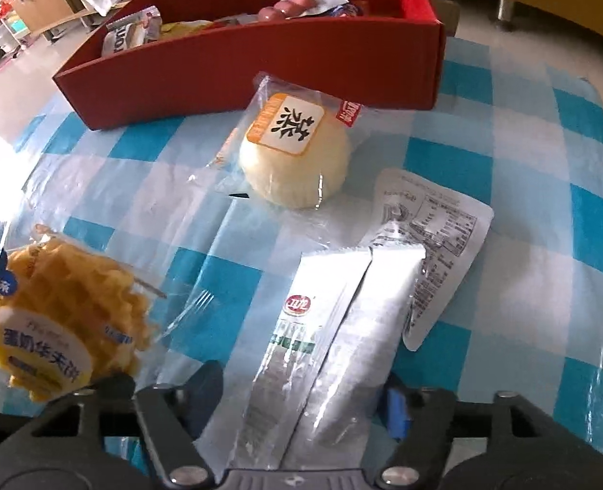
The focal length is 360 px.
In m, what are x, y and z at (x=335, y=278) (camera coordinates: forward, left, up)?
(0.135, -0.013, -0.013)

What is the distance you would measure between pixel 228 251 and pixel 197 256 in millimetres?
18

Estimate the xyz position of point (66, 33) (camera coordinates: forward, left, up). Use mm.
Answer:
(1244, 1112, 1076)

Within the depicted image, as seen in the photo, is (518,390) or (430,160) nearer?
(518,390)

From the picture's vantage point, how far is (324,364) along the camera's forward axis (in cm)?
12.0

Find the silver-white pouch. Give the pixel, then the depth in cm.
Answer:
(330, 337), 12.5 cm

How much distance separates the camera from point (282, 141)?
6.52 inches

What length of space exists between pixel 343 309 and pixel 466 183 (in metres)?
0.12

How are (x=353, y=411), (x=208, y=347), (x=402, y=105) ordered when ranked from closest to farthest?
(x=353, y=411) < (x=208, y=347) < (x=402, y=105)

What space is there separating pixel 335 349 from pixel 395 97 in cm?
17.0

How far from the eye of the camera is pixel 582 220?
0.547 feet

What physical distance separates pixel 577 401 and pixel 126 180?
0.30 metres

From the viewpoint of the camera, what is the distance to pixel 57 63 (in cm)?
107.1

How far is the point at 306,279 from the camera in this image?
14.4 centimetres

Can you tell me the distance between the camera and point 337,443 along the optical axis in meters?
0.11

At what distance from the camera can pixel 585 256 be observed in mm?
157

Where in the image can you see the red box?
(243, 72)

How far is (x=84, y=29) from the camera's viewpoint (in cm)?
117.9

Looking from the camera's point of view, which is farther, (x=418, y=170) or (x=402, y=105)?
(x=402, y=105)

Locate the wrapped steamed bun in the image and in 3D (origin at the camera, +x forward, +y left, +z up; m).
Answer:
(296, 158), at (0.166, 0.002, 0.041)
